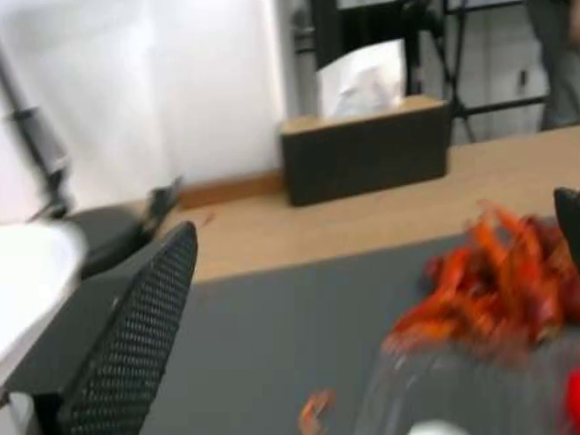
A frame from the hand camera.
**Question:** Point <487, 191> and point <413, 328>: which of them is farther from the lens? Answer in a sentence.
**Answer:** I think point <487, 191>.

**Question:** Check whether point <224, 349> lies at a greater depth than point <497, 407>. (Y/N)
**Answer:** Y

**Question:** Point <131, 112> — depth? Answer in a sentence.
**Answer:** It's 666 mm away.

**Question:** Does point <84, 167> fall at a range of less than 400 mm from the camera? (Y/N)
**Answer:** N

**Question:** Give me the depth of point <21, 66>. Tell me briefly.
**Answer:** Looks like 651 mm.

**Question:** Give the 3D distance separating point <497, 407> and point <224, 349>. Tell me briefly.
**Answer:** approx 211 mm

